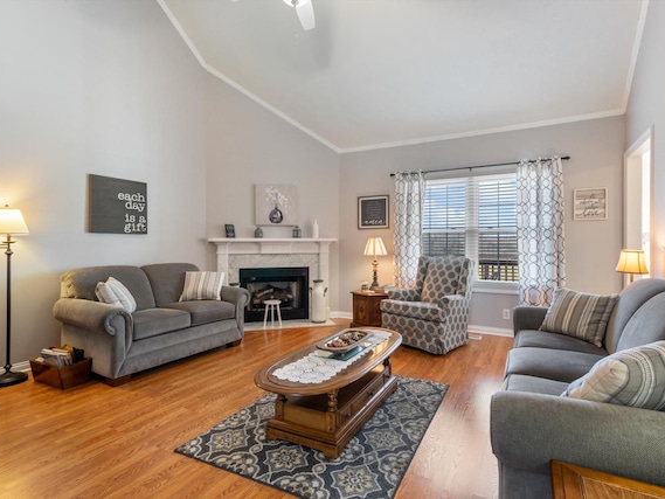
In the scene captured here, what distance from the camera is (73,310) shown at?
10.0 feet

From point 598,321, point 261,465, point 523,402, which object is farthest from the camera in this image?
point 598,321

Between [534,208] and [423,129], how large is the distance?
1.76m

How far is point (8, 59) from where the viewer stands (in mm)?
3068

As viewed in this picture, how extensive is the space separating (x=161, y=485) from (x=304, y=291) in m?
3.69

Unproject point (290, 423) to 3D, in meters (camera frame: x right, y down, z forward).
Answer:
(-0.25, 1.02, 2.08)

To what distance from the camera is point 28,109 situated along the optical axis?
319 cm

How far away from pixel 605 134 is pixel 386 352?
147 inches

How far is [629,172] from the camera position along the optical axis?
3.73 m

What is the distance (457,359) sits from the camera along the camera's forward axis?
141 inches

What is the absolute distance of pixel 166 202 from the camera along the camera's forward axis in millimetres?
4341

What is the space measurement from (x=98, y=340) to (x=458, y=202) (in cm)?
437

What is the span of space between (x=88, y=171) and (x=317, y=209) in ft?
9.61

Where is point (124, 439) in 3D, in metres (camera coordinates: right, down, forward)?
(-1.24, 1.14, 2.13)

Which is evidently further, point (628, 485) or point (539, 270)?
point (539, 270)

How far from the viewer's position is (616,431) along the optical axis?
100 centimetres

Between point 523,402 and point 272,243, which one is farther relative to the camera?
point 272,243

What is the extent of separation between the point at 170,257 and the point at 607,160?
5.26 metres

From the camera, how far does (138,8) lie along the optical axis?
395cm

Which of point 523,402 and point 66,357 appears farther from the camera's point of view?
point 66,357

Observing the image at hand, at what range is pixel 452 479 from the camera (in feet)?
5.75

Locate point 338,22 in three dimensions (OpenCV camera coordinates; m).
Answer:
(0.06, -2.19, 3.39)

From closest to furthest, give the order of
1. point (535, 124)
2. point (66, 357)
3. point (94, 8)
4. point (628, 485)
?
point (628, 485), point (66, 357), point (94, 8), point (535, 124)
